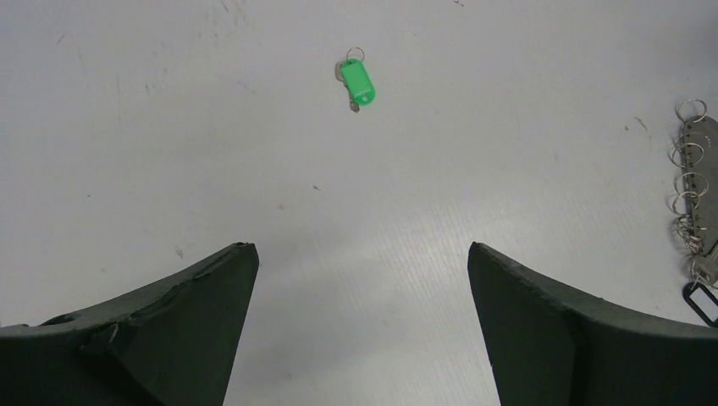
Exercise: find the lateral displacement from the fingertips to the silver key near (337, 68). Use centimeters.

left: 2.5 centimeters

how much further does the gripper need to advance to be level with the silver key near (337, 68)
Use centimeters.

24.9 centimeters

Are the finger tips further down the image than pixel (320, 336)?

no

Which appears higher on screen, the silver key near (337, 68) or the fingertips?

the silver key near (337, 68)

